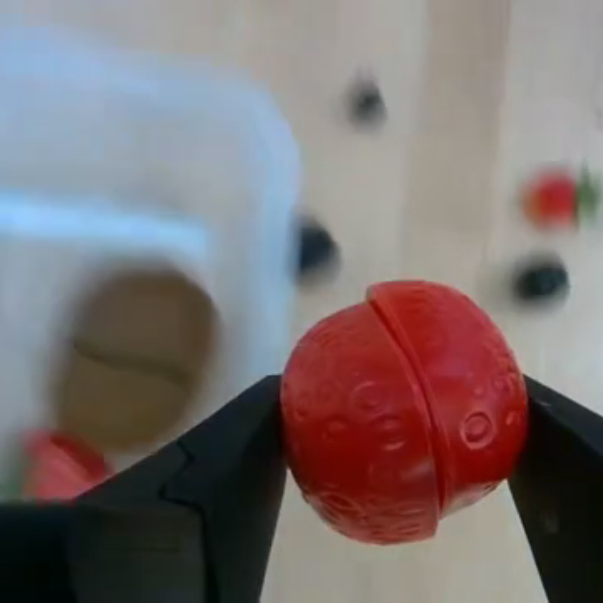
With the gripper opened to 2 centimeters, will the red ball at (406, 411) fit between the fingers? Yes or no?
no
